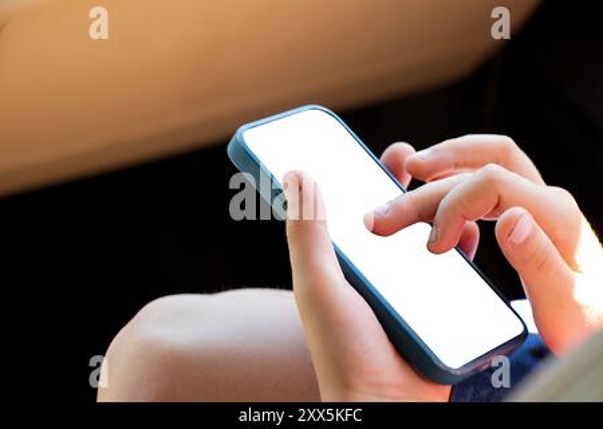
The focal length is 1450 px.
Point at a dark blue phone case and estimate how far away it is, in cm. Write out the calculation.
Location: (362, 284)
Edge pixels: (241, 126), (469, 373)
Span in pixels = √((469 − 241)² + (373 − 126)²) = 336 px
Physical span ≈ 12.7 cm
Depth = focal length × physical span / span in pixels = 1450 × 12.7 / 336 = 54.8 cm
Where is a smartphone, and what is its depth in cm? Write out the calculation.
Location: (391, 264)
Edge pixels: (268, 119), (488, 363)
Span in pixels = √((488 − 268)² + (363 − 119)²) = 329 px
Physical span ≈ 13.3 cm
Depth = focal length × physical span / span in pixels = 1450 × 13.3 / 329 = 58.6 cm
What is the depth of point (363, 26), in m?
0.79
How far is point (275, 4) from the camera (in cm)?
72.9
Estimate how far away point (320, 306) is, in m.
0.52
